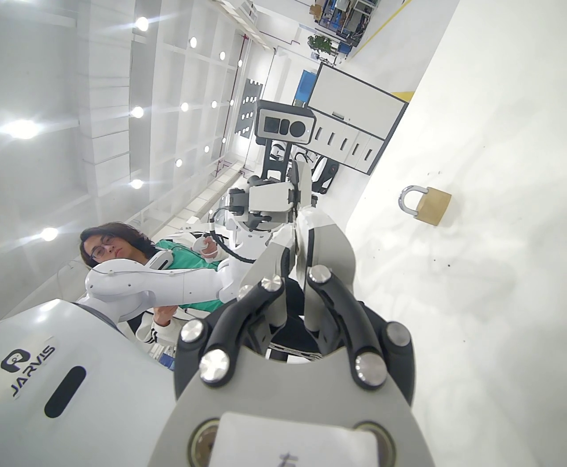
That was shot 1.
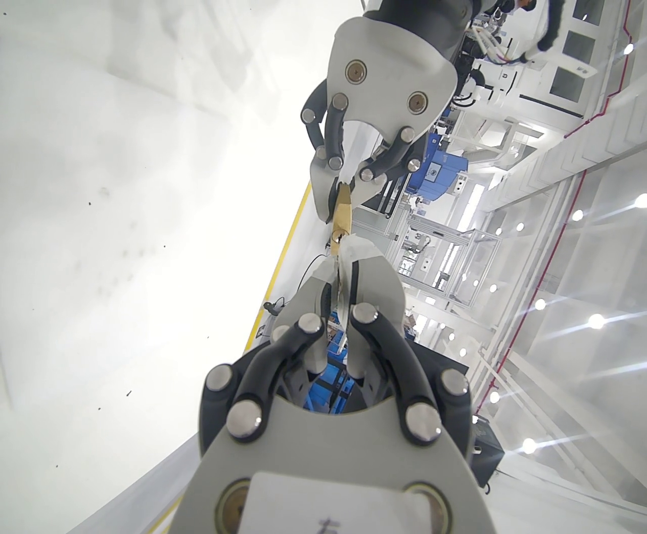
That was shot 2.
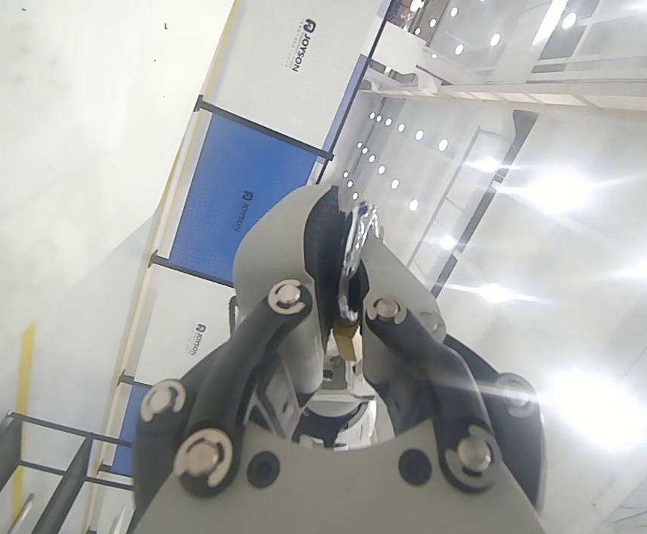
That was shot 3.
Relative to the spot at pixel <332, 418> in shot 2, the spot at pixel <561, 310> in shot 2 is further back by 141.1 in.
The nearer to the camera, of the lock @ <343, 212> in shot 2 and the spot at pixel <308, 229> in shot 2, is the lock @ <343, 212> in shot 2.
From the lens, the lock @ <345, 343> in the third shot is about 5.0 in away.
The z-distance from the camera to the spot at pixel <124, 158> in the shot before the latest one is 7.9 in.
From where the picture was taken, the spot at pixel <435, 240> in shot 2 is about 127.7 in away.
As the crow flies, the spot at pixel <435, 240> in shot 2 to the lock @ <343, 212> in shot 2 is 133.1 in.
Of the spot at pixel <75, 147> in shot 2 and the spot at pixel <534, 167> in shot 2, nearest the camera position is the spot at pixel <75, 147> in shot 2.
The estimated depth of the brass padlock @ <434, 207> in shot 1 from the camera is 10.8 in.
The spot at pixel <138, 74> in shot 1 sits 133.3 in from the camera.
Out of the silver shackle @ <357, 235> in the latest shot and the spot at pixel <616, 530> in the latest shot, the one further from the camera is the spot at pixel <616, 530> in the latest shot.
